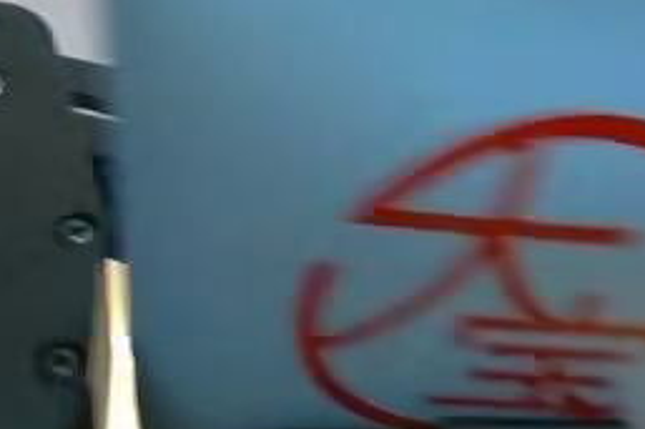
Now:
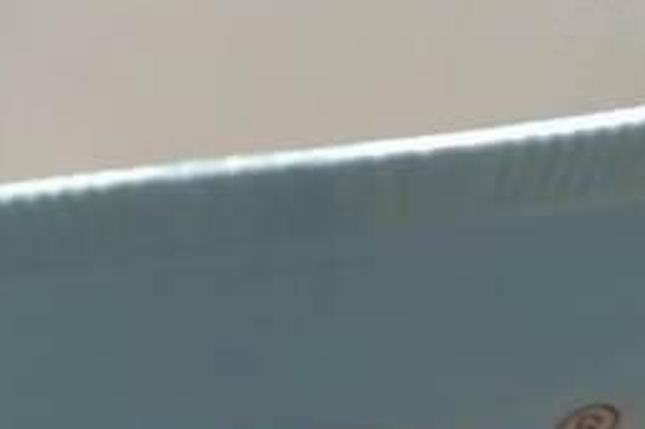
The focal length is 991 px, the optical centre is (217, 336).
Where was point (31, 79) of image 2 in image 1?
out of view
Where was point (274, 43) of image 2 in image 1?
out of view
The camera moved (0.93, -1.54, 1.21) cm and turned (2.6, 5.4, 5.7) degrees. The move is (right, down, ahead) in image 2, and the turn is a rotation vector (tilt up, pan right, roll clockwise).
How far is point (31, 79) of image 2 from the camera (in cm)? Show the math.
Match in image 1: out of view, so can't triangulate
Depth by eye: about 41.6 cm
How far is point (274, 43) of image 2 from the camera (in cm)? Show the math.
Match in image 1: out of view, so can't triangulate
Depth by eye: about 33.3 cm
